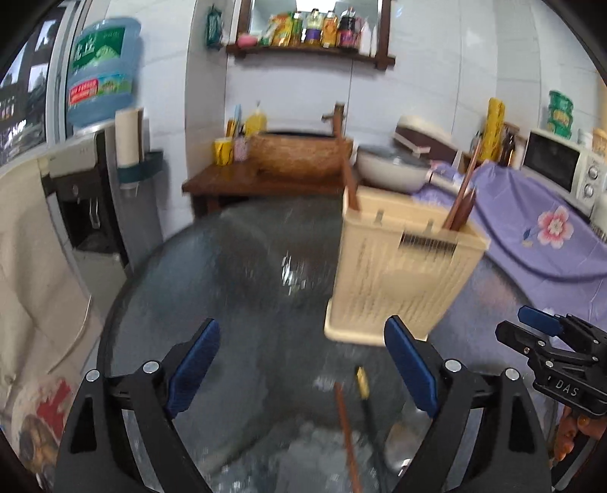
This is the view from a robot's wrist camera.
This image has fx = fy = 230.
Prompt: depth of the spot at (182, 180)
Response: roughly 74.5 cm

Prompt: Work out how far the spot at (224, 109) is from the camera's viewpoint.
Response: roughly 92.5 cm

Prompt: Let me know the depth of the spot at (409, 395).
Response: roughly 20.0 cm

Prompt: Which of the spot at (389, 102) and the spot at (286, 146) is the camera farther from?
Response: the spot at (389, 102)

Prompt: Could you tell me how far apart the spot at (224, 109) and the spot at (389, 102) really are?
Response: roughly 79.8 cm

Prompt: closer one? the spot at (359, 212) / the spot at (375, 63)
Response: the spot at (359, 212)

